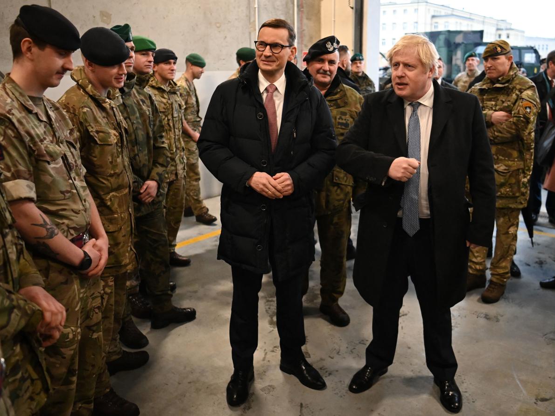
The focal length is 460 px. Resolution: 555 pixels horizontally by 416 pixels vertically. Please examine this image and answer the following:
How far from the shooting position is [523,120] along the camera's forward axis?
338 cm

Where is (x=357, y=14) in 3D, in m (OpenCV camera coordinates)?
(1.41, -3.43, 8.12)

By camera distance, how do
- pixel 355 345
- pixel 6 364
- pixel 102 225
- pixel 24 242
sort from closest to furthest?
pixel 6 364, pixel 24 242, pixel 102 225, pixel 355 345

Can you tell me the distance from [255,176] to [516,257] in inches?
133

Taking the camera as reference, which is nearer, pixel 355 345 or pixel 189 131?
pixel 355 345

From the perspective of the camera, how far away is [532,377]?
2.66m

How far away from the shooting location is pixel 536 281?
156 inches

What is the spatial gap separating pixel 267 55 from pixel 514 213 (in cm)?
248

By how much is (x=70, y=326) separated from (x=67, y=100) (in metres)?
1.15

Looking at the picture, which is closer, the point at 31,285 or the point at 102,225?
the point at 31,285

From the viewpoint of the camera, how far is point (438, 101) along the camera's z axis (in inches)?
87.4

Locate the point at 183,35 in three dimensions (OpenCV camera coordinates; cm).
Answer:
(-123, -225, 602)

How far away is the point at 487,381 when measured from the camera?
2.63 m

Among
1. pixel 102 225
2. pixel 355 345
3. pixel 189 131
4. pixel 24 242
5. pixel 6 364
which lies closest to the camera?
pixel 6 364

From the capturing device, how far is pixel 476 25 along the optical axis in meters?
16.6

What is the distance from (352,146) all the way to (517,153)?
192 centimetres

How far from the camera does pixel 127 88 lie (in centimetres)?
295

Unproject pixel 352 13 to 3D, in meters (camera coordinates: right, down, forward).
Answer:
(1.30, -3.36, 7.93)

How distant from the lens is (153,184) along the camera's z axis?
2998 mm

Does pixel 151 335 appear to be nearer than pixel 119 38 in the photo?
No

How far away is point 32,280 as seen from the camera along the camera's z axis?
4.85ft

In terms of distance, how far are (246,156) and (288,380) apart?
1329mm

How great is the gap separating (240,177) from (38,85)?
94cm
